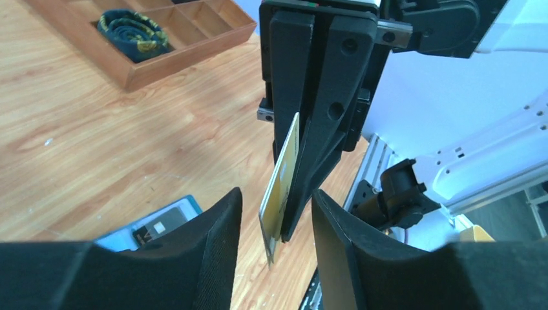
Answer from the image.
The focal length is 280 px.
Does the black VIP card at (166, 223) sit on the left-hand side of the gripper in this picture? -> Yes.
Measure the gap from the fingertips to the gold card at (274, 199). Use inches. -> Approx. 0.7 in.
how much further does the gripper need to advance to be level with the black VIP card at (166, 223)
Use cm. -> Approx. 6.0 cm.
